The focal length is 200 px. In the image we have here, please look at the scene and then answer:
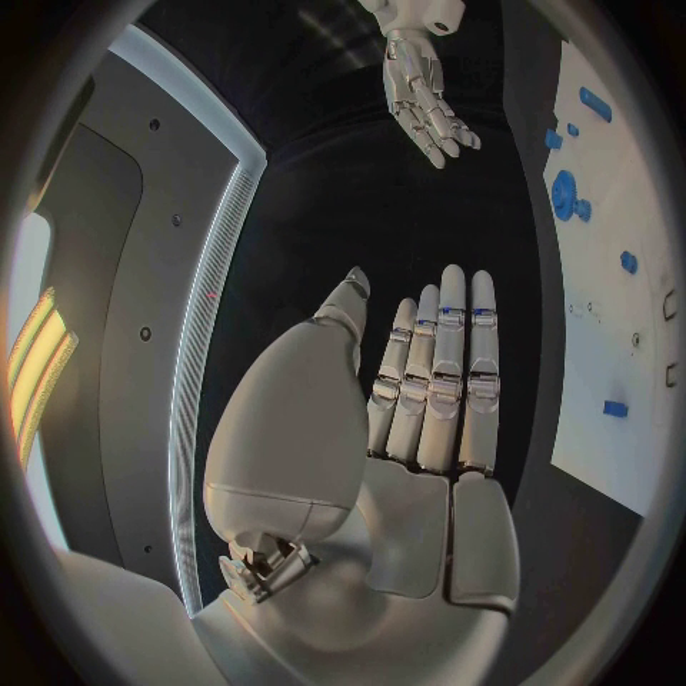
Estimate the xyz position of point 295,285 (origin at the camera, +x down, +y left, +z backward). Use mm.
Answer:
(-209, 229, -828)

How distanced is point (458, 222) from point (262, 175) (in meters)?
1.566

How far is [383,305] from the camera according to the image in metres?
0.621

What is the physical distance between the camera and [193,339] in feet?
3.342

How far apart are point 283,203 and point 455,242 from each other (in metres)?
0.977

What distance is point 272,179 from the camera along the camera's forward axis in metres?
1.195

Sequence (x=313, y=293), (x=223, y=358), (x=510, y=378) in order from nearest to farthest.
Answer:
1. (x=510, y=378)
2. (x=313, y=293)
3. (x=223, y=358)

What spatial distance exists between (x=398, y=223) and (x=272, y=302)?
622mm

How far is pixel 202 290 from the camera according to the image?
1.053 metres

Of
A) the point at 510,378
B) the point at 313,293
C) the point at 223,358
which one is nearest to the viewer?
the point at 510,378

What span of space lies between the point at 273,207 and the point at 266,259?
0.336 meters

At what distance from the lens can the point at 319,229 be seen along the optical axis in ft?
2.718

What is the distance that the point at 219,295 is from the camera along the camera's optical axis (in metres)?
1.159

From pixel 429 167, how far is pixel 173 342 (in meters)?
1.546

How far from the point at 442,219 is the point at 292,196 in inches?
33.83

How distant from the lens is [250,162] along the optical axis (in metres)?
1.224

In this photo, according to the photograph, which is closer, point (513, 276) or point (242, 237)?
point (513, 276)

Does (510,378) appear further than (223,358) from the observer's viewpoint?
No

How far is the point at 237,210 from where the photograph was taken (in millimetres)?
1214

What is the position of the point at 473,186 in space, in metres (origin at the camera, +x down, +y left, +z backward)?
(-0.457, -0.459, -0.524)

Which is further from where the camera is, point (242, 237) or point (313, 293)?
point (242, 237)

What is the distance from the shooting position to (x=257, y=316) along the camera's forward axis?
0.914 m

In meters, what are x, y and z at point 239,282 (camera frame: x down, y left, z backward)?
(-0.308, 0.667, -1.077)
